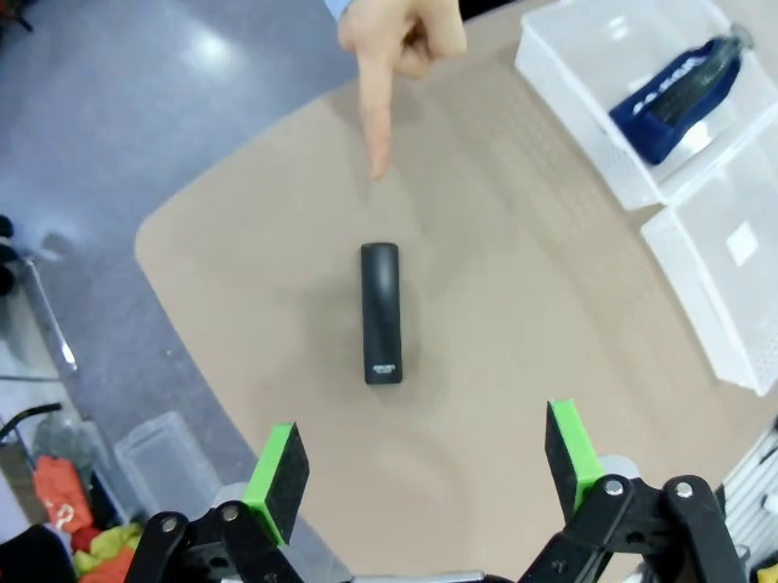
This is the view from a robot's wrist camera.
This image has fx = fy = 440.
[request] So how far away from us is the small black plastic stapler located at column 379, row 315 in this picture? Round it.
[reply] about 33 centimeters
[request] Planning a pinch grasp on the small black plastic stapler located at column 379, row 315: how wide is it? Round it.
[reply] about 3 centimeters
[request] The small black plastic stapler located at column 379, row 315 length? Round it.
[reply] about 11 centimeters
